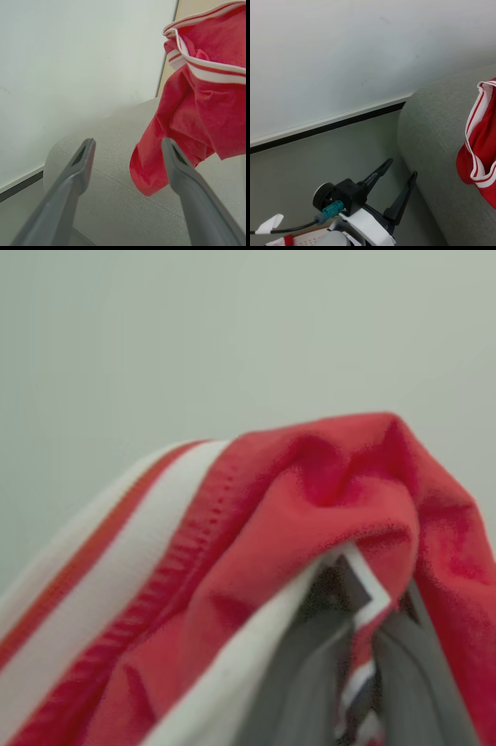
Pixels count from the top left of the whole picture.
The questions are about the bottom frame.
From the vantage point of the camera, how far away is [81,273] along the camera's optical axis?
27.22 inches

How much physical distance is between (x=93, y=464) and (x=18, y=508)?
12.3 cm

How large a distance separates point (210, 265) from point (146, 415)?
0.213 meters

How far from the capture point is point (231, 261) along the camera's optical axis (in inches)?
25.75

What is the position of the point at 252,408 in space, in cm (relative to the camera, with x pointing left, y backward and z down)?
(-0.8, -67.6, -12.1)

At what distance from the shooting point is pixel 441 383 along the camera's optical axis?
2.042 feet

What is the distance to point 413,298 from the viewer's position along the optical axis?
614 millimetres

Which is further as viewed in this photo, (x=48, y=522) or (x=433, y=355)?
(x=48, y=522)

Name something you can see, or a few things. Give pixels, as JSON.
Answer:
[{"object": "red clothing", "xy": [326, 487]}]

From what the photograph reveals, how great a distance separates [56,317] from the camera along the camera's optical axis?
70.5 cm

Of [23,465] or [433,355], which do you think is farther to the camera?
[23,465]

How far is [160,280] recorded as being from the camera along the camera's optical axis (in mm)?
674

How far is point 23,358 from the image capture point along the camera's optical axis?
2.359 feet

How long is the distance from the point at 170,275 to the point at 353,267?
0.777ft

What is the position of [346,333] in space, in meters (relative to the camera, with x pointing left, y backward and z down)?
(-0.129, -0.638, -0.219)

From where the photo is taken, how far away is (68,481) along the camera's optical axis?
0.731 metres

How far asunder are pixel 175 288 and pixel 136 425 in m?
0.186
